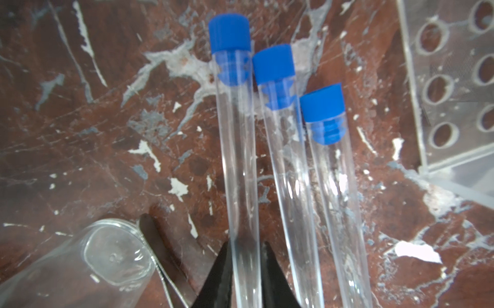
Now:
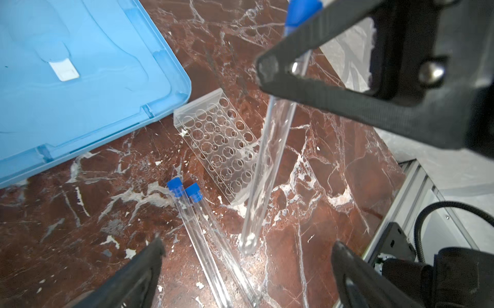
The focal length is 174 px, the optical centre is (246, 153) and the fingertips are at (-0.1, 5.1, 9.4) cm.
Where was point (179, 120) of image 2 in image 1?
out of view
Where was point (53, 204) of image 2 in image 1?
[39, 34]
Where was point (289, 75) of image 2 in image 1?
out of view
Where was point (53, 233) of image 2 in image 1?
[51, 100]
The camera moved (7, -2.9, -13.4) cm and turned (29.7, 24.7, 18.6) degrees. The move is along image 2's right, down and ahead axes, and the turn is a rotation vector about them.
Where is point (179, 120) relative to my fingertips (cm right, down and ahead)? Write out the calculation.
In image 1: out of view, so can't triangulate
Depth ≈ 22.5 cm
Right of the camera ≈ -8.7 cm
Down from the camera ≈ -4.0 cm
From the fingertips = (right, down, depth) - fingertips = (-8.7, -4.0, 22.5) - (-0.1, 5.1, 9.4) = (-8.6, -9.1, 13.1) cm
Between the fingers? no
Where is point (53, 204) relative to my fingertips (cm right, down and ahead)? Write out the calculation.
In image 1: (39, 34)
Lens distortion: small
Without the rotation = (39, 34) rotated by (-29.7, -24.7, -18.6) degrees = (-317, 223)
Parallax in x = -317 - 53 = -370 px
Pixels from centre = -317 - 246 = -563 px
Depth = (focal length × move right - pixels from centre × move ahead) / parallax = (174 × 7 - (-563) × (-13.4)) / (-370) = (1218 - 7544.2) / (-370) = -6326.2 / (-370) = 17.1 cm
Right of the camera ≈ -19.0 cm
Down from the camera ≈ 4.7 cm
From the fingertips = (right, down, depth) - fingertips = (-19.0, 4.7, 17.1) - (-0.1, 5.1, 9.4) = (-18.9, -0.4, 7.7) cm
Between the fingers? no
